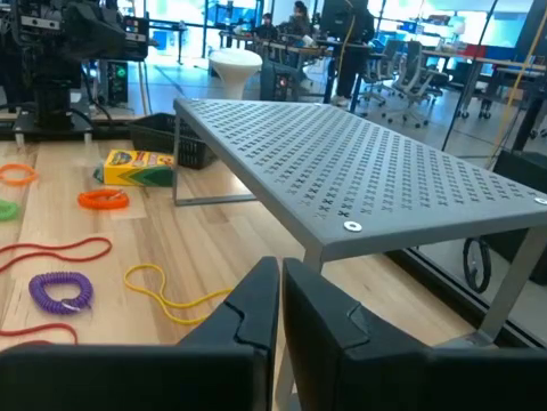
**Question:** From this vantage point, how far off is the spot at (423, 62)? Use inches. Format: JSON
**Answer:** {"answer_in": 164.8}

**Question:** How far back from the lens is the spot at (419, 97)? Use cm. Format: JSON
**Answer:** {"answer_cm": 430.9}

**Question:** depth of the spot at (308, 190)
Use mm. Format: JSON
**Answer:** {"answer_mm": 233}

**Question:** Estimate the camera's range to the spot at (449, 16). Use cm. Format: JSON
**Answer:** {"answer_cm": 398.2}

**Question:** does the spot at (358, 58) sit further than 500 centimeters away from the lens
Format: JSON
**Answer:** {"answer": false}

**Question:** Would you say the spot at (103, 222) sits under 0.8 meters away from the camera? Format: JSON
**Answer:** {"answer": true}

